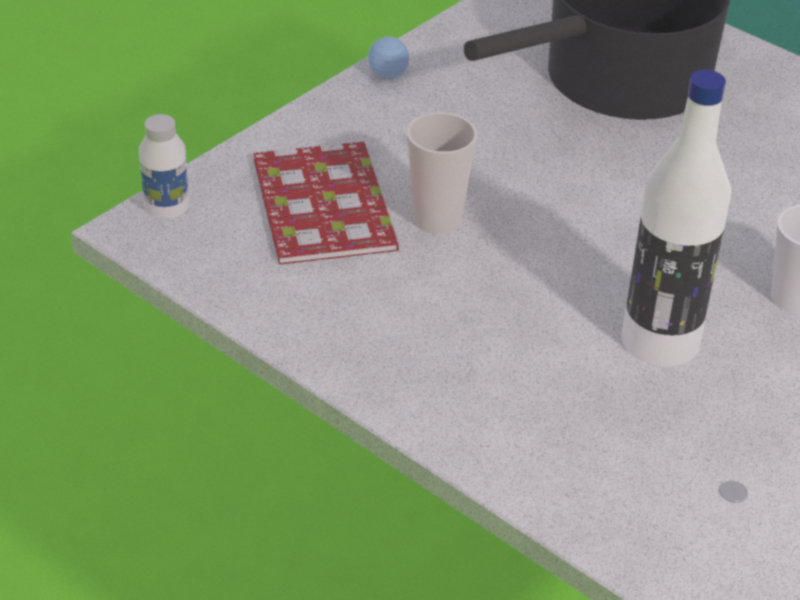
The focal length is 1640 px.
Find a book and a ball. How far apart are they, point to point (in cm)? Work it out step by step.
Book: pixel (324, 203), depth ≈ 171.5 cm
Ball: pixel (388, 57), depth ≈ 187.5 cm
Difference across the image ≈ 18.9 cm
Depth difference = 187.5 − 171.5 = 16.0 cm
Total distance = √(difference across the image² + depth difference²) = √(18.9² + 16.0²) = 24.8 cm
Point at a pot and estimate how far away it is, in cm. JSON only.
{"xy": [621, 57], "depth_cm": 180.8}
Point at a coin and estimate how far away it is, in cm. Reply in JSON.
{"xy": [733, 491], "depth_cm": 143.8}
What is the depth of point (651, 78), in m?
1.822
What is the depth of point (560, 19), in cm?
179.1
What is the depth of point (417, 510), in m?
2.280
